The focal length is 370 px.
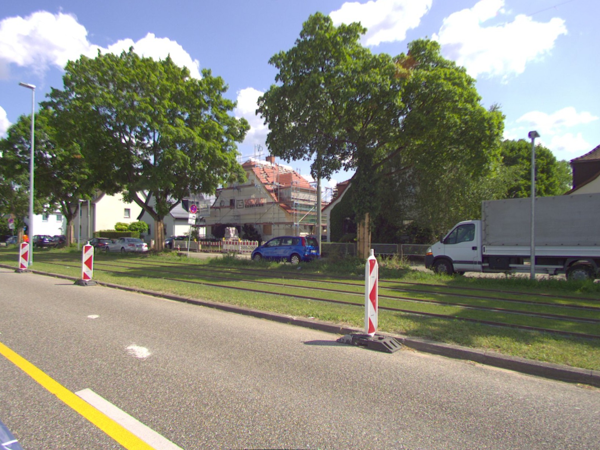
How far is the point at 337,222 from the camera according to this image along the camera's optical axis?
109 ft

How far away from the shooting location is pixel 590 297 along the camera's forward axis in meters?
9.75

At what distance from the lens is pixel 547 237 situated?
12563 mm

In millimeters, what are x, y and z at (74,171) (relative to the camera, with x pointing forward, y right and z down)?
(35119, -22047, -5086)

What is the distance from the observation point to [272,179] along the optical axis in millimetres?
42097

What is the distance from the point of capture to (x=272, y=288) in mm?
11181

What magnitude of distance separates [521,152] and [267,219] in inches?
1045

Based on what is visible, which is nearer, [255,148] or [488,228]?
[488,228]

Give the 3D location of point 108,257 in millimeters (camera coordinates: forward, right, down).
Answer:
(26901, -14184, 2364)

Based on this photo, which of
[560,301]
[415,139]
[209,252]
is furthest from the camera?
[209,252]

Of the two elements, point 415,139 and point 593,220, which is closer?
point 593,220

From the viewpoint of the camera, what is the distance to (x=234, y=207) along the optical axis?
4047cm

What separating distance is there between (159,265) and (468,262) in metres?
15.0

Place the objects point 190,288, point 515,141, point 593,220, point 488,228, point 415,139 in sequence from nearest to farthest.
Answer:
point 190,288 → point 593,220 → point 488,228 → point 415,139 → point 515,141

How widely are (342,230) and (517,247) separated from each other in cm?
2035

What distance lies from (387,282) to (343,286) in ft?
6.22

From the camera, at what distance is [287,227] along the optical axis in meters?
37.5

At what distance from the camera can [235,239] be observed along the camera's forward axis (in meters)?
36.8

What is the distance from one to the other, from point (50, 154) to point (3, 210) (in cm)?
2462

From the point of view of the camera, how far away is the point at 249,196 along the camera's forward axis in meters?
40.3

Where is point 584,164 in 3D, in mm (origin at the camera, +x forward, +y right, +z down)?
(24676, 17794, -3719)

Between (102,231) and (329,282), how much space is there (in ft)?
187
